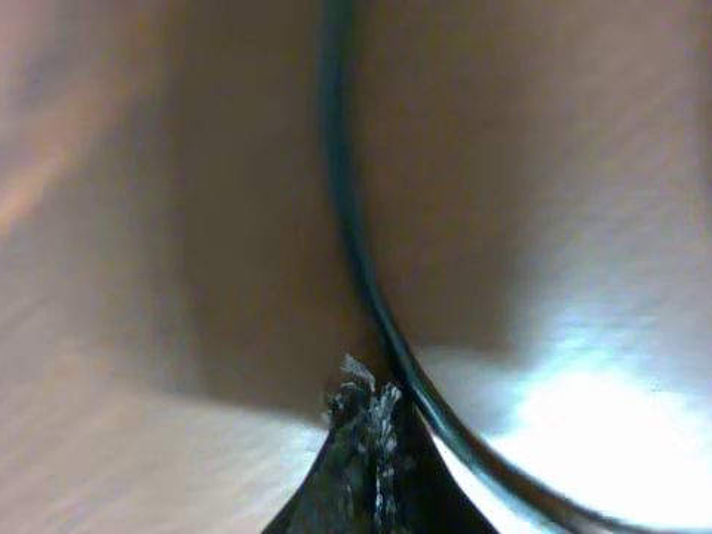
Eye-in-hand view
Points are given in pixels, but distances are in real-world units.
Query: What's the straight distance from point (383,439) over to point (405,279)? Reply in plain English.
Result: Straight-line distance, point (383,439) to point (405,279): 0.029 metres.
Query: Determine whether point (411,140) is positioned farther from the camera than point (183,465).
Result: No
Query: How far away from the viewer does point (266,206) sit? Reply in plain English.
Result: Relative to the camera, point (266,206) sits at a depth of 0.089 metres.
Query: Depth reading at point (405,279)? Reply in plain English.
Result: Point (405,279) is at a depth of 0.090 metres.
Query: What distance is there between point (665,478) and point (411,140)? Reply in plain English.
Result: Taking depth into account, point (665,478) and point (411,140) are 0.084 metres apart.
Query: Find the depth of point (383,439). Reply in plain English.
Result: From where the picture was taken, point (383,439) is about 0.079 metres away.
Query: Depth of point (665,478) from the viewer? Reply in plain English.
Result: Judging by eye, point (665,478) is 0.094 metres from the camera.
